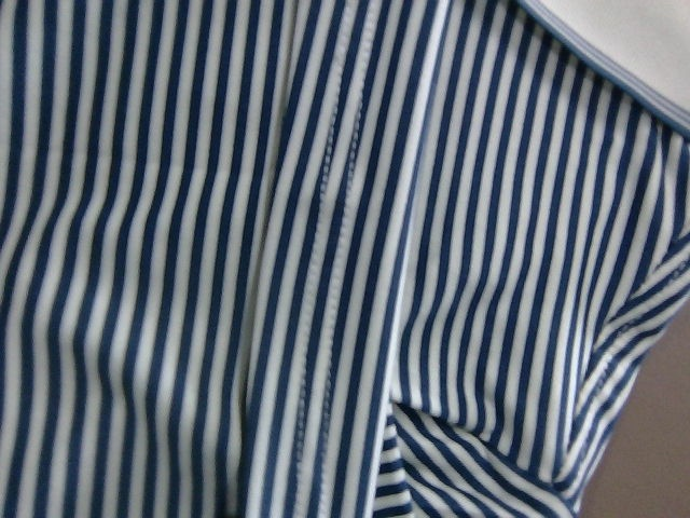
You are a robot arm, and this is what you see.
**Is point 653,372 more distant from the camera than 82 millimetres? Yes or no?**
Yes

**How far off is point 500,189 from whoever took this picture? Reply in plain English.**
It's 143 millimetres away.

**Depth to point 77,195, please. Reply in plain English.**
I'd estimate 129 millimetres.

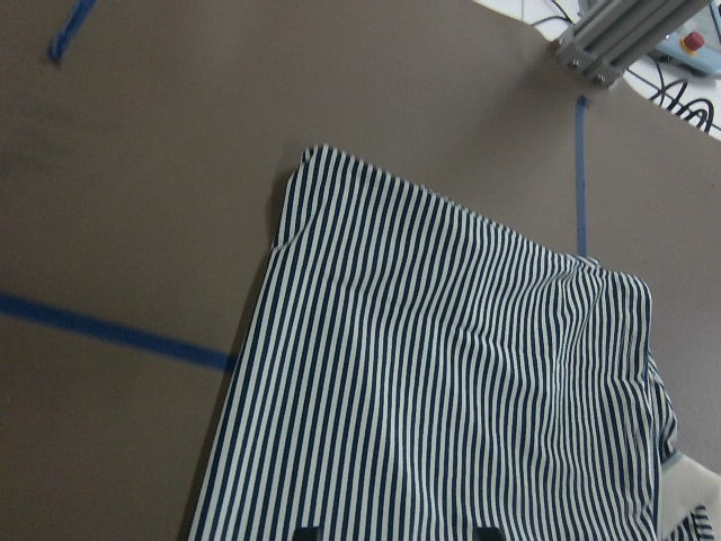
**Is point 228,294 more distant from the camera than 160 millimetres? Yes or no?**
Yes

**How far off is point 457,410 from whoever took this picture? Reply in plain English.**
It's 309 millimetres away.

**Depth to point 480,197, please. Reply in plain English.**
I'd estimate 359 millimetres.

